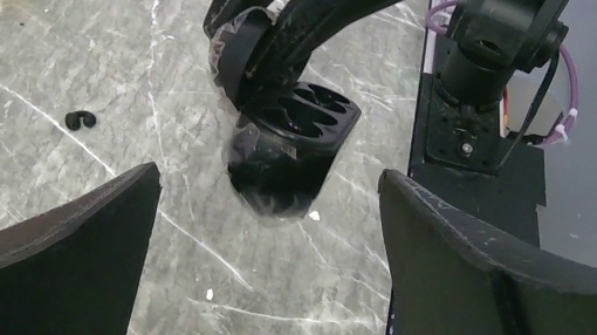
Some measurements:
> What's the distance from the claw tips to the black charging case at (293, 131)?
approximately 0.053 metres
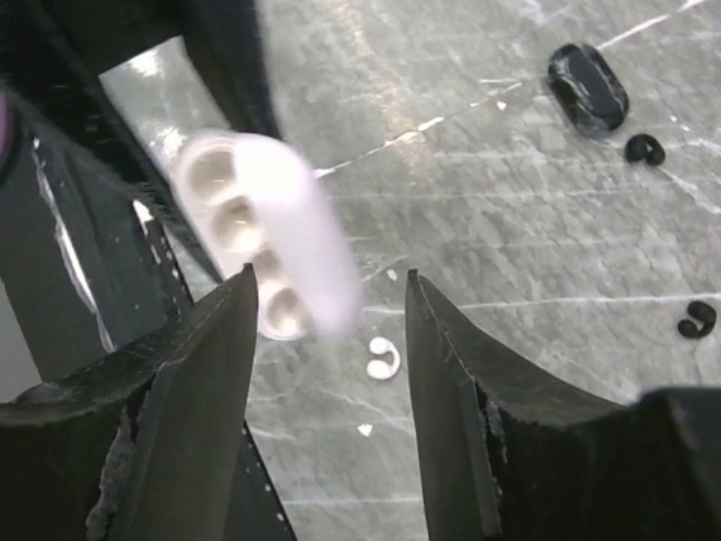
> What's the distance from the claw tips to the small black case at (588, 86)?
approximately 0.314 metres
